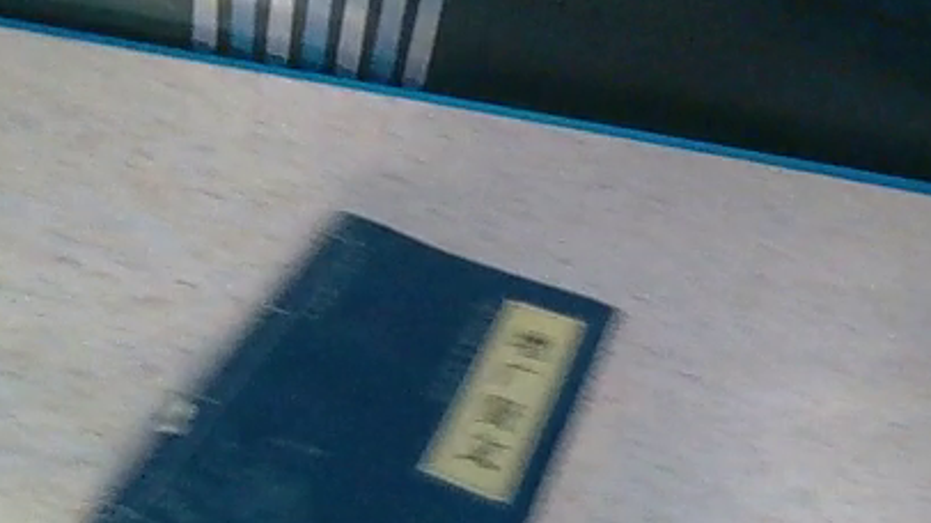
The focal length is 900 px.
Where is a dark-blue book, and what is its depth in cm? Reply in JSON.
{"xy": [358, 459], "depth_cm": 31.6}
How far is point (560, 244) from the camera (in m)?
0.439
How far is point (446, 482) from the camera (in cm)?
31.8
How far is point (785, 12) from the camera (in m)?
0.491
